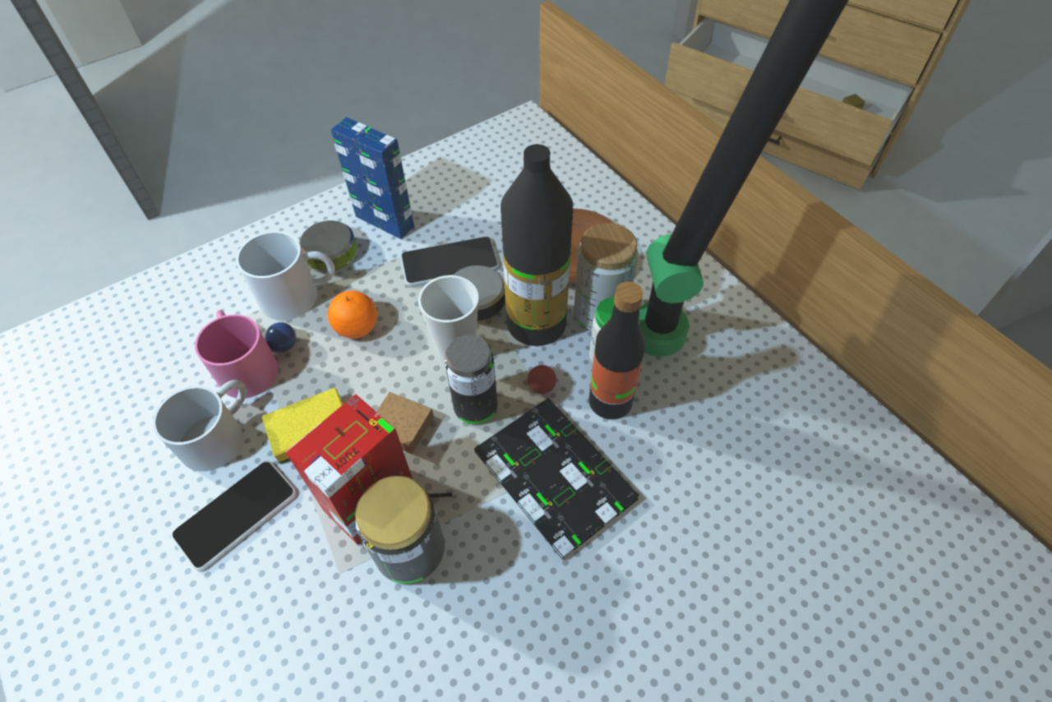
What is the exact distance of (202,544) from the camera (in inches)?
32.96

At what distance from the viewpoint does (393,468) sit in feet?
2.624

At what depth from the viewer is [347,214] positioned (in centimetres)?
116.6

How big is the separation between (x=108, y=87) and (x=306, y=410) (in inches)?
90.75

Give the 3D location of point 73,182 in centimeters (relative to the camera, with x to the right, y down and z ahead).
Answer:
(-146.6, -54.5, 226.6)

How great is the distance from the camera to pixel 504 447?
903mm

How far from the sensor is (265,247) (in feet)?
3.369

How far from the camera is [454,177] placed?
3.983ft

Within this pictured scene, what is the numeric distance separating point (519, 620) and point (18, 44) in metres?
2.820

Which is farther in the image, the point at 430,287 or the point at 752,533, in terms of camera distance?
the point at 430,287

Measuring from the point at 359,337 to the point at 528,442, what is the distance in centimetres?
29.6

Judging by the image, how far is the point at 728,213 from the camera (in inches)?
41.73

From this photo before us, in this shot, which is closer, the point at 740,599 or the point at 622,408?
the point at 740,599

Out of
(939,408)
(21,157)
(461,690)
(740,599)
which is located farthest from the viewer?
(21,157)

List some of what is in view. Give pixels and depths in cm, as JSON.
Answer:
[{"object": "jar", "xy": [602, 267], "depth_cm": 90.6}, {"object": "phone", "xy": [447, 260], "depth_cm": 109.3}]

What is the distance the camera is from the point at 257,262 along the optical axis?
103.4 cm

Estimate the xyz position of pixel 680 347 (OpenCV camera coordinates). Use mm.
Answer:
(218, -5, 990)

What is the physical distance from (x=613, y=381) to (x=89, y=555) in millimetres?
665
